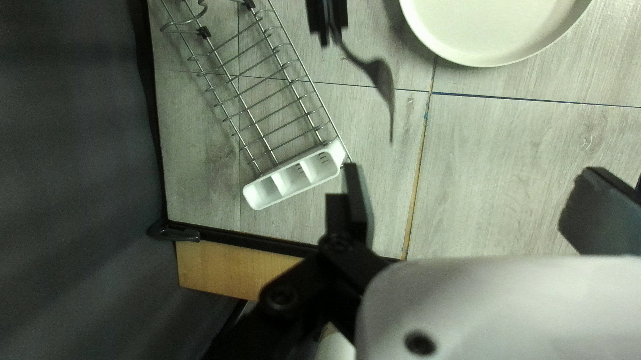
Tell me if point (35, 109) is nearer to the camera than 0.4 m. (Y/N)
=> N
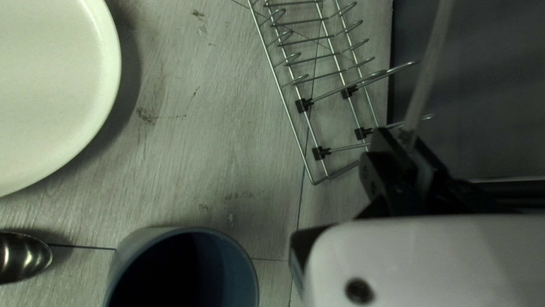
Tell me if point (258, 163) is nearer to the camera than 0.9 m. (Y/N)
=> Y
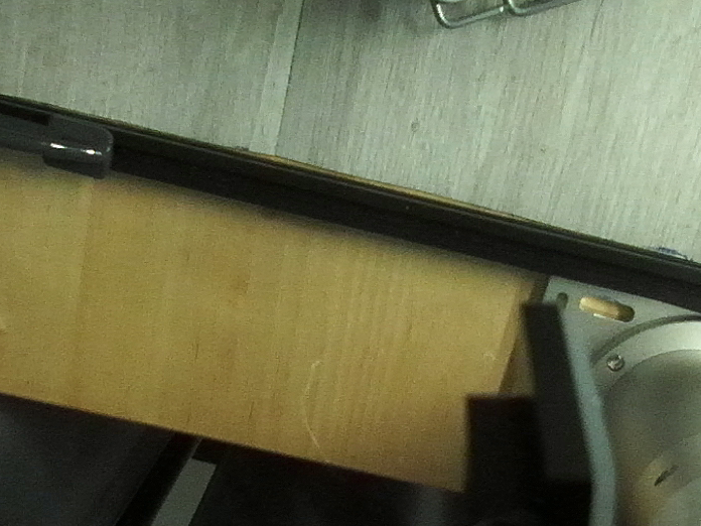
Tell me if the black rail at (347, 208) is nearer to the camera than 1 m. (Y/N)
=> Y
